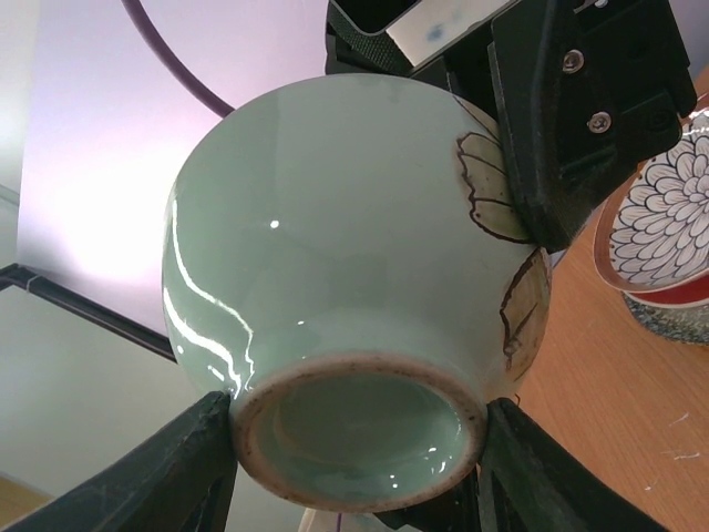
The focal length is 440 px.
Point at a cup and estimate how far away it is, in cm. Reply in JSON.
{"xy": [356, 274], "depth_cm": 8.0}
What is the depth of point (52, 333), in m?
0.986
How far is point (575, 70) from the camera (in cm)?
12.2
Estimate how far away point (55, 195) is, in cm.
82.5
